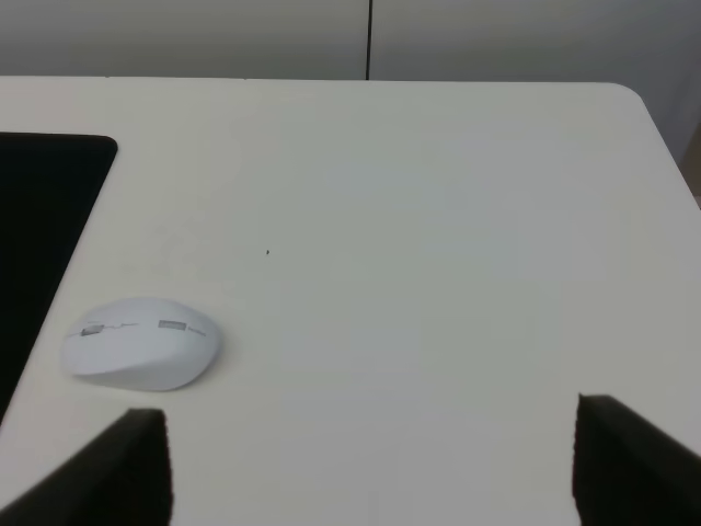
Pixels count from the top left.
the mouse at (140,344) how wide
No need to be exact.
Around 2 inches
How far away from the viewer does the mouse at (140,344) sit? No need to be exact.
Around 15 inches
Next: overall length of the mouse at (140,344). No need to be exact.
Around 3 inches
